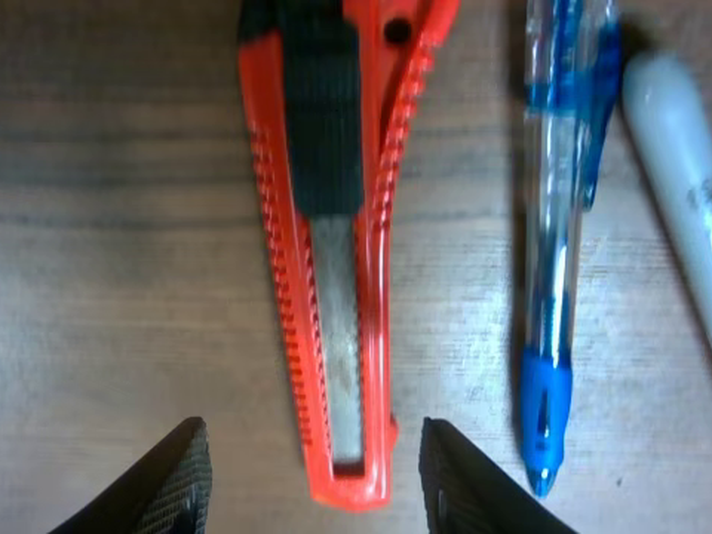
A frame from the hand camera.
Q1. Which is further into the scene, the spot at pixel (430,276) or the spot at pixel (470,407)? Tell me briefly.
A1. The spot at pixel (470,407) is the more distant one.

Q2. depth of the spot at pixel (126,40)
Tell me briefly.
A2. I'd estimate 89 millimeters.

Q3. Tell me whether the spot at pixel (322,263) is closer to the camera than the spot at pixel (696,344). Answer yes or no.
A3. Yes

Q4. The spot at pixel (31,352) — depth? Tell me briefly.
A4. 124 millimeters.

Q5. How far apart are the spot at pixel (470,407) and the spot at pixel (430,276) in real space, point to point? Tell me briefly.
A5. roughly 45 millimeters

